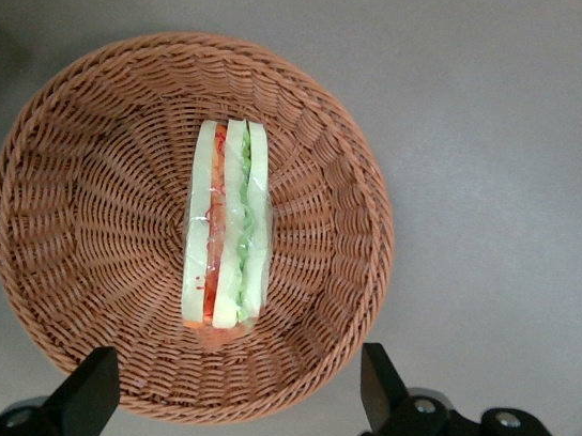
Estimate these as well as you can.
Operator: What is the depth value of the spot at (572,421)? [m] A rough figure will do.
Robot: 0.38 meters.
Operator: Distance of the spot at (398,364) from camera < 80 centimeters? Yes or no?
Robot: Yes.
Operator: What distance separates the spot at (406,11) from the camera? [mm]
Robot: 308 millimeters.
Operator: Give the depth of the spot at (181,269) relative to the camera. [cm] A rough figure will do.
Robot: 34 centimeters.
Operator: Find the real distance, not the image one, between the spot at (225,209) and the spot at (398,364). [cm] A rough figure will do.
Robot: 23 centimeters.
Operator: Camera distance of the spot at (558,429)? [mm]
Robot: 381 millimeters.
